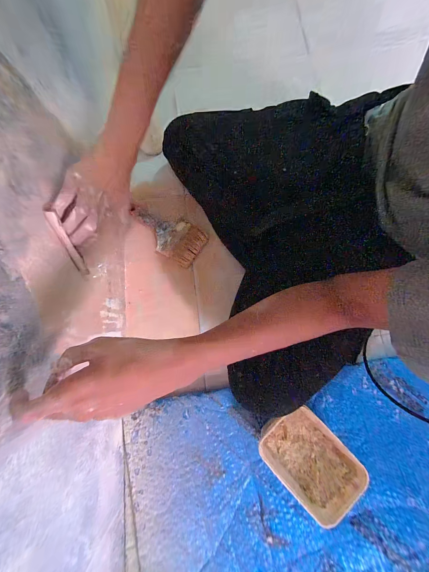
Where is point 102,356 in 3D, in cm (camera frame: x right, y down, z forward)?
(-10.3, 6.4, 19.6)

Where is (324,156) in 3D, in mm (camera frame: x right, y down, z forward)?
(216, -257, 423)

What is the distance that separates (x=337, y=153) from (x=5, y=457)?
2.094 feet

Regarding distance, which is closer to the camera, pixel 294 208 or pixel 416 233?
pixel 416 233

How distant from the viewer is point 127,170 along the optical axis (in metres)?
0.34

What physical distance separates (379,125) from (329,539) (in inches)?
29.96

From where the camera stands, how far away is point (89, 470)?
12.68 inches

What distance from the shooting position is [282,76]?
0.62 m

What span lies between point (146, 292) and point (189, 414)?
0.897 ft

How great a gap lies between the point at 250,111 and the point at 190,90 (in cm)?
31.9

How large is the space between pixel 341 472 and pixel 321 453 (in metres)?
0.04

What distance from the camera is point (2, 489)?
0.20 metres

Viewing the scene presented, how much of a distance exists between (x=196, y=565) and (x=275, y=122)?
0.83m

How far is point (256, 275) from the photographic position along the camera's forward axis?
0.46 metres

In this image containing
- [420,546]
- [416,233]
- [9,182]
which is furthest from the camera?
[420,546]

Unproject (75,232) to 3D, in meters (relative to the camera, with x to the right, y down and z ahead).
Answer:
(-0.193, -0.075, 0.294)

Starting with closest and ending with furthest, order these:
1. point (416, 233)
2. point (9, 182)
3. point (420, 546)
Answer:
point (9, 182) → point (416, 233) → point (420, 546)

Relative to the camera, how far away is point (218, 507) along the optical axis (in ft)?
1.34

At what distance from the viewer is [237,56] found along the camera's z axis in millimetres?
573

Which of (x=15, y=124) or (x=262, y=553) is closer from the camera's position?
(x=15, y=124)

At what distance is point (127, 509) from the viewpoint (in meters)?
0.40

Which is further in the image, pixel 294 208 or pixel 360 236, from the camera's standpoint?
pixel 294 208

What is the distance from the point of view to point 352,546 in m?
0.41
